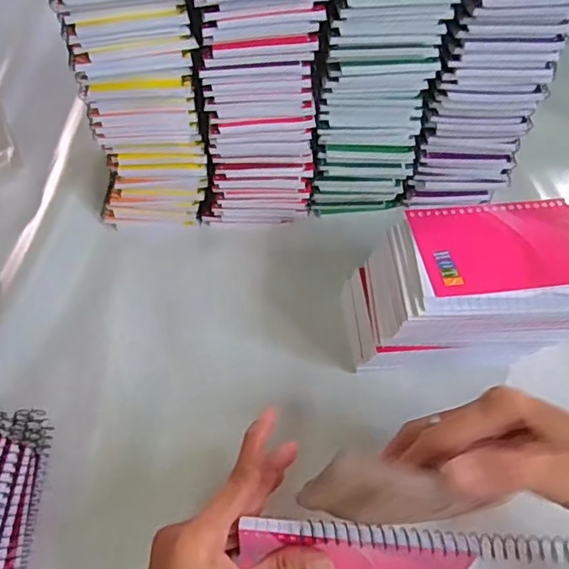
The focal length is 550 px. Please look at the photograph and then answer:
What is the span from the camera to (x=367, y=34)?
41.2cm

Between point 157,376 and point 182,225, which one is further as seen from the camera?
point 182,225

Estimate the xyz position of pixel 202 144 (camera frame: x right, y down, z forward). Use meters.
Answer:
(-0.073, -0.126, 0.485)

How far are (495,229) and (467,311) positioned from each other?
0.074 meters

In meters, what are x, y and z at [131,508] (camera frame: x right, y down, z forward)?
(-0.108, 0.157, 0.393)

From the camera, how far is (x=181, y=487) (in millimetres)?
407

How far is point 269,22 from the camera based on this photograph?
39.8 centimetres

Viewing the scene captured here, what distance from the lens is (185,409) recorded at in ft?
1.444

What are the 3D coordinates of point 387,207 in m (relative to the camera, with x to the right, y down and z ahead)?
(0.107, -0.081, 0.574)

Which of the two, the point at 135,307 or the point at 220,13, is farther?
the point at 135,307

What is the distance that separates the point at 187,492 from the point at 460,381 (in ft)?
0.751

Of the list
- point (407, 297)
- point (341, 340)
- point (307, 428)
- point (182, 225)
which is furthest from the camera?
point (182, 225)

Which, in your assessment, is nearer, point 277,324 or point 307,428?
point 307,428

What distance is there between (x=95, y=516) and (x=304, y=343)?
0.670 feet

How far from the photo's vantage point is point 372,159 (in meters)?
0.519

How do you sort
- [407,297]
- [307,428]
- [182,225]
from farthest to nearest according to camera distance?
[182,225], [307,428], [407,297]

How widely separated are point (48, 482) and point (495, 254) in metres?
0.353

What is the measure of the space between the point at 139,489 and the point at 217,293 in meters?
0.180

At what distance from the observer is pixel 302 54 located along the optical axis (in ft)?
1.379

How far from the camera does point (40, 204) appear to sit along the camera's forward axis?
57.6 cm

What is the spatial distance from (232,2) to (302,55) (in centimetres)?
6.9

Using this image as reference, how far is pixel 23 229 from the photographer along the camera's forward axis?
0.556m

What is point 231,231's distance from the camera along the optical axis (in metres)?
0.547
